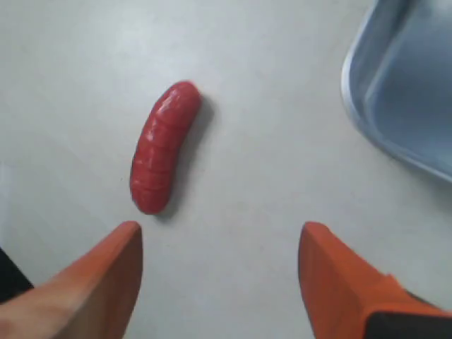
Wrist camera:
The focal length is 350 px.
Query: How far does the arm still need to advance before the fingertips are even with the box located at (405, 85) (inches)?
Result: about 4.4 inches
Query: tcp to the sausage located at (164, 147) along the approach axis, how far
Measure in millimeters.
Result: about 118 millimeters
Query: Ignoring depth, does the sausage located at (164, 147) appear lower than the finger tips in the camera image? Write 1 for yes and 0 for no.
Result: 0
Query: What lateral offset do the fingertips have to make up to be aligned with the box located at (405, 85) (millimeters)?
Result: 112 millimeters right
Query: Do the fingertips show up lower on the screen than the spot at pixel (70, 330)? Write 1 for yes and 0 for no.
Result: 0
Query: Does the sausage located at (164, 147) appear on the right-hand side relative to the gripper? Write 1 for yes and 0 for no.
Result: 0
